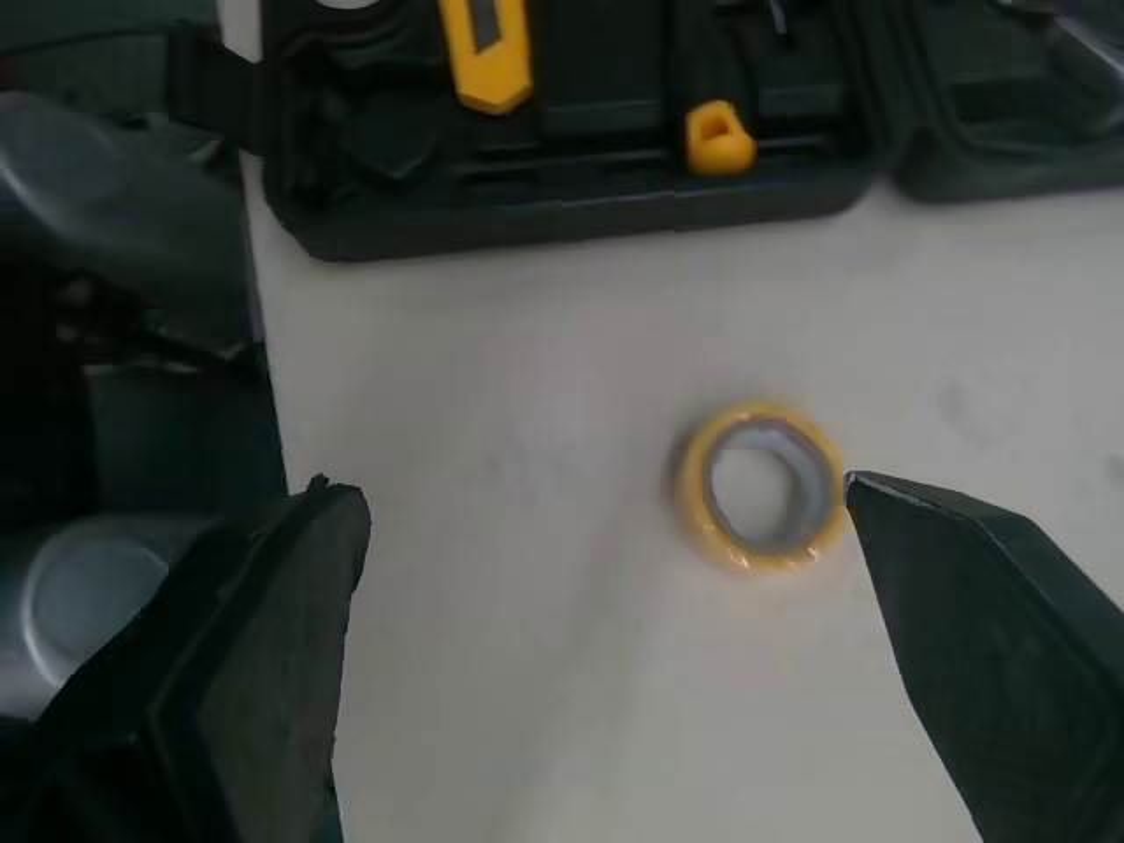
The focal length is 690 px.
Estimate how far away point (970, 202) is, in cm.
23.8
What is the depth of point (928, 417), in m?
0.220
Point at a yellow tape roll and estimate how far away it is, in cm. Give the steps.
Position in the image: (770, 429)
Opposite edges: (756, 404), (762, 567)
Apparent span = sqrt((762 - 756)^2 + (567 - 404)^2) = 163 px
Actual span: about 4.9 cm
Distance from the camera = focal length * actual span / apparent span = 690 * 4.9 / 163 = 20.7 cm
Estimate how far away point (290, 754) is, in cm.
6.8
